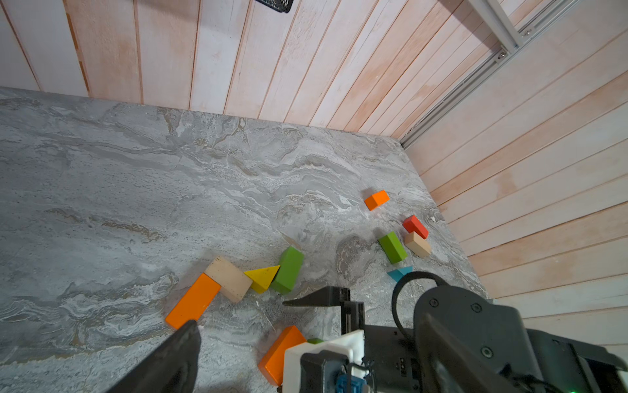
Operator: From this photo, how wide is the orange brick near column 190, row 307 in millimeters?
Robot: 29 millimetres
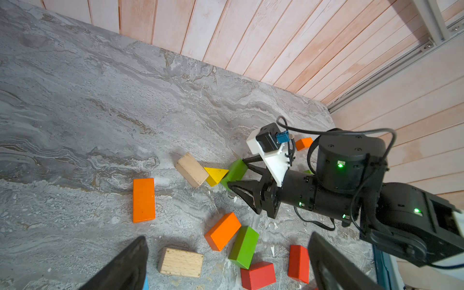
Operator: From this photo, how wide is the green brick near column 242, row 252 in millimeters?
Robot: 38 millimetres
